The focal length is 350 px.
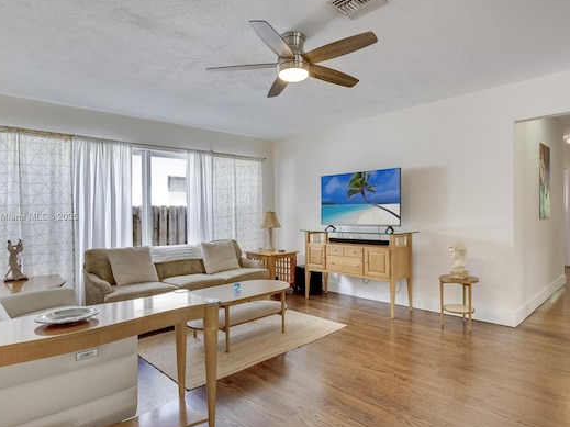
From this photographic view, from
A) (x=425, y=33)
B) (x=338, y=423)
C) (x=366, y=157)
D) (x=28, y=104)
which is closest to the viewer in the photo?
(x=338, y=423)

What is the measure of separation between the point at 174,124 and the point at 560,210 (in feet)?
21.0

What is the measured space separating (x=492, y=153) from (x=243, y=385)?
3540 millimetres

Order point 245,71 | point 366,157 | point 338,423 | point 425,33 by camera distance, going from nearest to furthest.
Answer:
point 338,423 < point 425,33 < point 245,71 < point 366,157

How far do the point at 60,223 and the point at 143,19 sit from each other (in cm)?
285

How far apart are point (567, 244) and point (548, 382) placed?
254 inches

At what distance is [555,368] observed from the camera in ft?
8.92

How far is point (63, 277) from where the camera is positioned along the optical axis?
4139 millimetres

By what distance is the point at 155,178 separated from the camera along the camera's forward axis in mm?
5071

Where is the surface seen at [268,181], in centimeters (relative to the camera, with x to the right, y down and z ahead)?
(-30, -59, 643)

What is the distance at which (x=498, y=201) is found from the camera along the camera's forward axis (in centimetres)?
382

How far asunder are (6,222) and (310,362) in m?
3.55

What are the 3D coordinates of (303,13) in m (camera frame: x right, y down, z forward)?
(0.12, -1.32, 2.30)

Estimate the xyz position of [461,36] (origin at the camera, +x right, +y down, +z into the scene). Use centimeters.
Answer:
(135, -135, 263)

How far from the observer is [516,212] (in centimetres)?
378

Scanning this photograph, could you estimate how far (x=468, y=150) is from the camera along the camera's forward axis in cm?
405

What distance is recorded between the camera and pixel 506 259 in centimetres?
375

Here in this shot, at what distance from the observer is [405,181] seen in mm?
4635

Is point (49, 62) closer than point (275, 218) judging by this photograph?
Yes

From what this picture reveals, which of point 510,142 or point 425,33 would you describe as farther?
point 510,142

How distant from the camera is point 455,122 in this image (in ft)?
13.6

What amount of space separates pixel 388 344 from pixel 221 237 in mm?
3216
